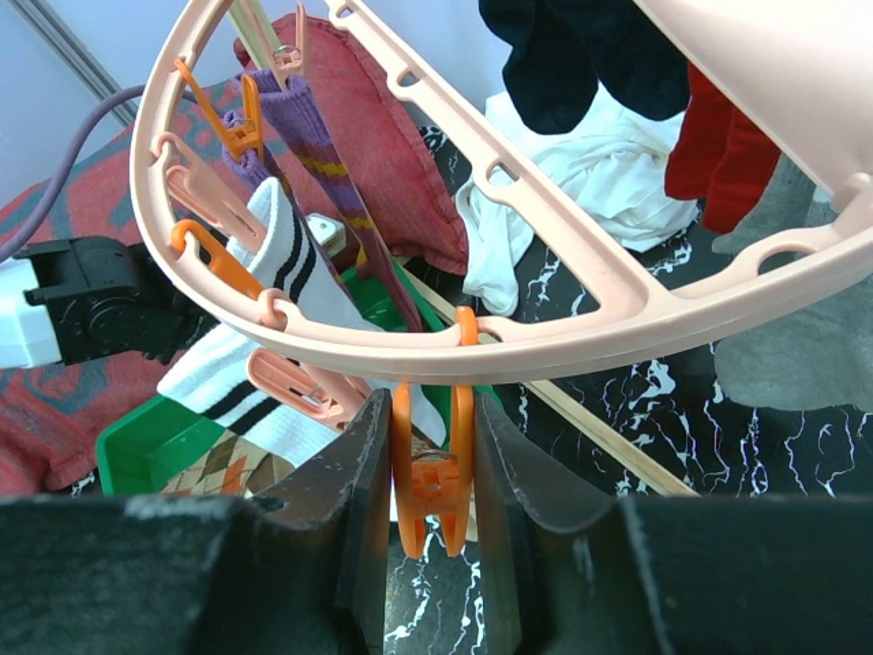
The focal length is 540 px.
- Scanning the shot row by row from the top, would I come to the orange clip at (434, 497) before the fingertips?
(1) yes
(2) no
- (2)
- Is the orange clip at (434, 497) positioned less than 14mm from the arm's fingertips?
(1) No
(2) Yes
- (1)
